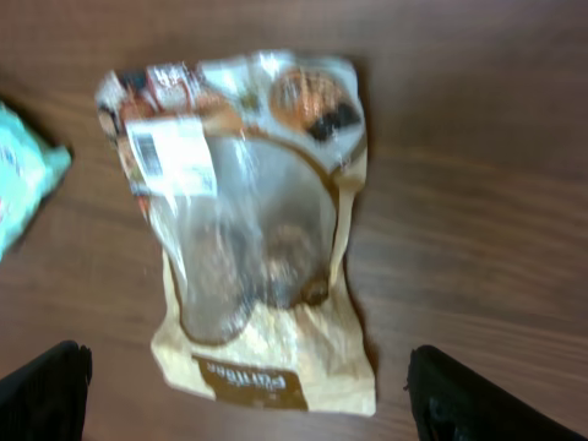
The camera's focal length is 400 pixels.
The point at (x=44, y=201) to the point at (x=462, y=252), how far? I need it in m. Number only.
0.274

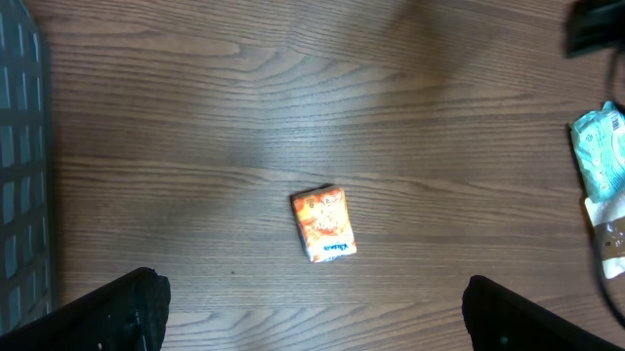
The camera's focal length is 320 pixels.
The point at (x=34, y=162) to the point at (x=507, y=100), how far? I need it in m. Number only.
0.493

